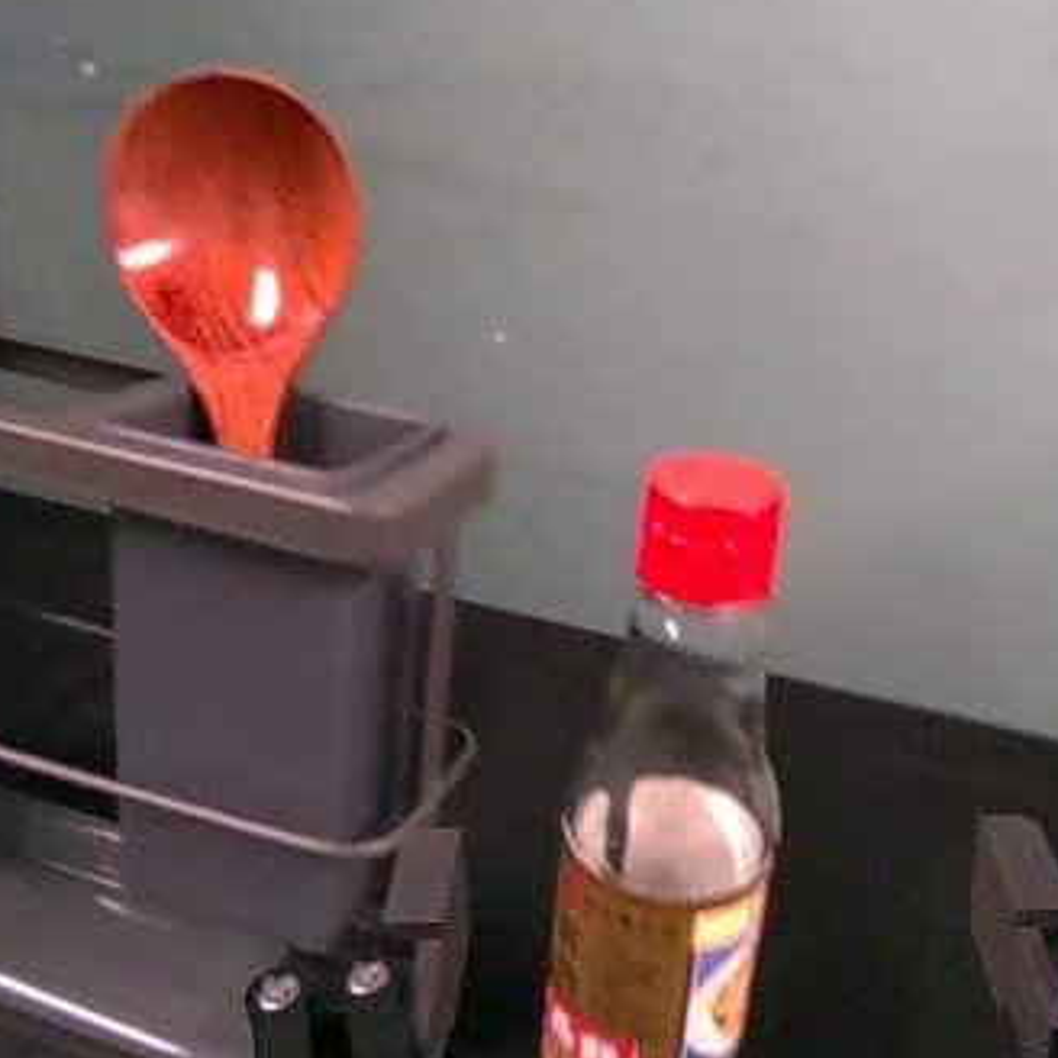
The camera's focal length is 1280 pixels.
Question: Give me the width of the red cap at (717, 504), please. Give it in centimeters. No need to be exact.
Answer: 3 cm

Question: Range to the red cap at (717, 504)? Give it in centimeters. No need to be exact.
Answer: 25 cm

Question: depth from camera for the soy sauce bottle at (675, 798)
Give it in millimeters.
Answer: 267 mm

